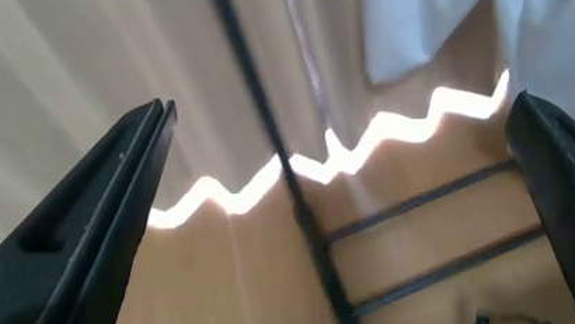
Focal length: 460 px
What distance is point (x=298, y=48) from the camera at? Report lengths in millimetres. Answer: About 765 mm.
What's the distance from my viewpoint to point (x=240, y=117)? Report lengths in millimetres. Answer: About 892 mm.
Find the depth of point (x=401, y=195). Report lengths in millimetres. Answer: About 932 mm.
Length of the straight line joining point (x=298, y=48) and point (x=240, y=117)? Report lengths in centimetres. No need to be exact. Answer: About 20 cm.
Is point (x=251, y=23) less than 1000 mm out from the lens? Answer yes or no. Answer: Yes.
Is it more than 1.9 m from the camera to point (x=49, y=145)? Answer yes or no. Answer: No.
